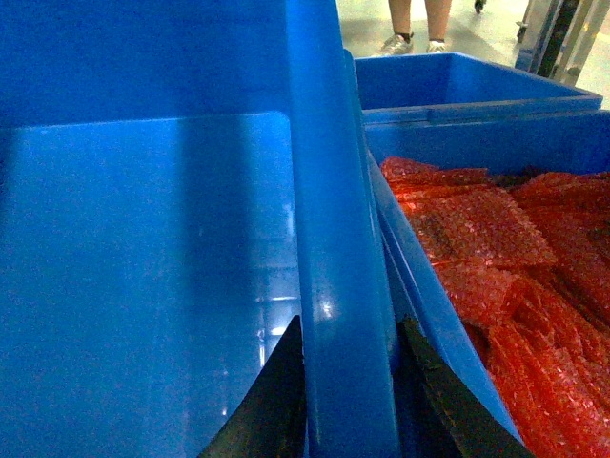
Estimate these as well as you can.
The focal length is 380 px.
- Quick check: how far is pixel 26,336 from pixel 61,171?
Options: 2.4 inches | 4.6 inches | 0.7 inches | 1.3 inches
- 4.6 inches
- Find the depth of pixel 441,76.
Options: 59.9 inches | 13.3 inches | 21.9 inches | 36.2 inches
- 36.2 inches
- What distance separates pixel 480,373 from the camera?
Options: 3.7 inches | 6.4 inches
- 6.4 inches
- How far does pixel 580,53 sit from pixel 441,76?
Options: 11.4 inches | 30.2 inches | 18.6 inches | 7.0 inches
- 11.4 inches
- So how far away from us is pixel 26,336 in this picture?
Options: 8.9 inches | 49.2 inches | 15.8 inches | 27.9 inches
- 8.9 inches
